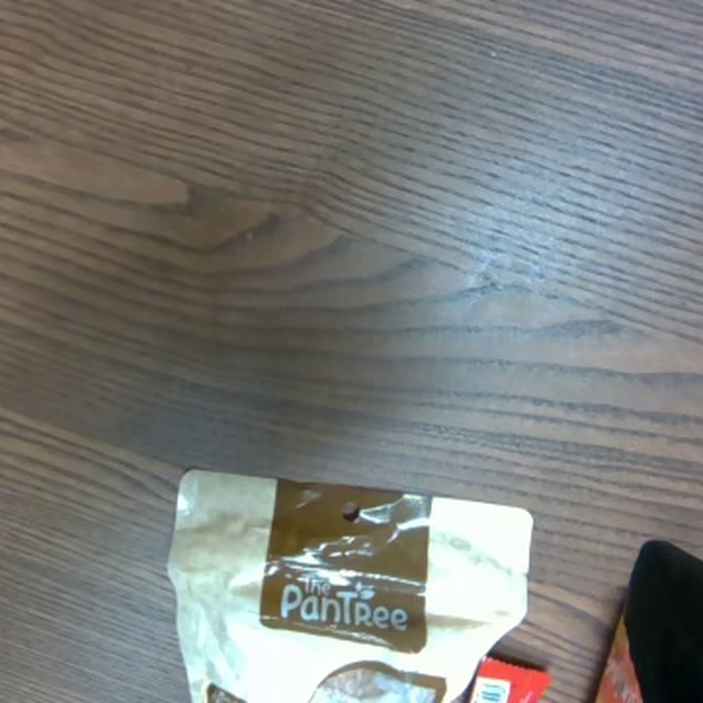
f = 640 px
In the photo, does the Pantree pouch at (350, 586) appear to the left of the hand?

No.

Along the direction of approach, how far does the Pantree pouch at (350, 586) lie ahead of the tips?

Approximately 13 centimetres.

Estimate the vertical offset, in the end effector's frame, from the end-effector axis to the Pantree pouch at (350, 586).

14 centimetres down.

